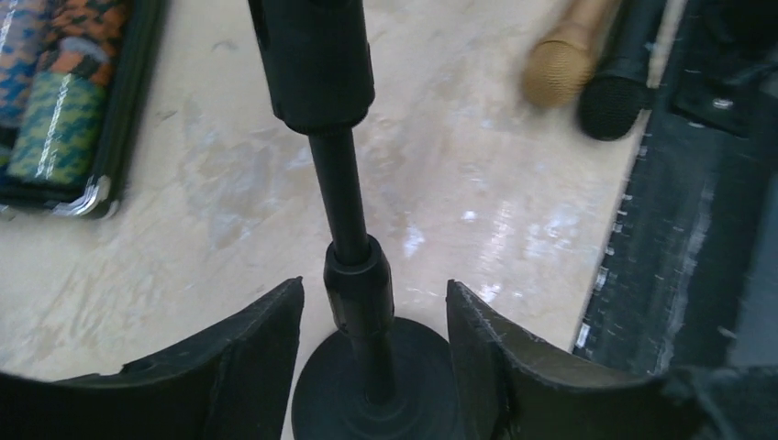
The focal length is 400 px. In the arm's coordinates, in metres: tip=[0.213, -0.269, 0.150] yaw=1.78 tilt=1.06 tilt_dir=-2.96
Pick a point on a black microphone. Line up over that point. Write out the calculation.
Black microphone: at (312, 64)
Going straight down, the gripper lands at: (373, 288)
Offset right in the picture ≈ -0.013 m
Offset up in the picture ≈ 0.038 m
Picture right, in the arm's axes = (cos(yaw), sin(yaw)) = (cos(1.78), sin(1.78)) = (-0.208, 0.978)
Picture up, in the arm's axes = (-sin(yaw), cos(yaw)) = (-0.978, -0.208)
Move = offset right * picture right + offset up * picture up = -0.013 * (-0.208, 0.978) + 0.038 * (-0.978, -0.208) = (-0.034, -0.021) m
Goal = tip + move = (0.213, -0.269) + (-0.034, -0.021) = (0.179, -0.290) m
Length of the move = sqrt((-0.034)^2 + (-0.021)^2) = 0.040 m
Lined up to begin with (within 0.02 m)? 0.040 >= 0.02, so no
